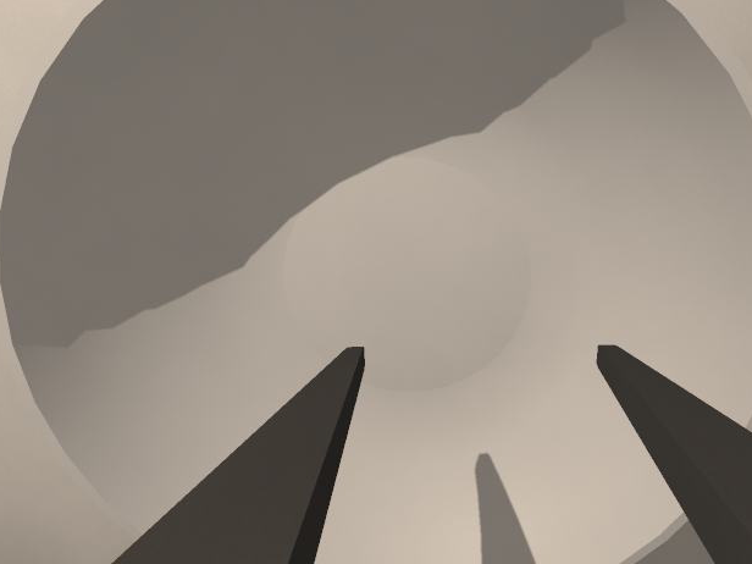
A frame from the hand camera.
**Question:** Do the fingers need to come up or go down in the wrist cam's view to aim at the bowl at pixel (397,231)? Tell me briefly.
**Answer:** Should be up.

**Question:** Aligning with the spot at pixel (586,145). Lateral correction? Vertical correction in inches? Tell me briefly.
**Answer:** 1.2 in right and 1.7 in up.

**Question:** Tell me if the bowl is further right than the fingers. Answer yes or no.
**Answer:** no

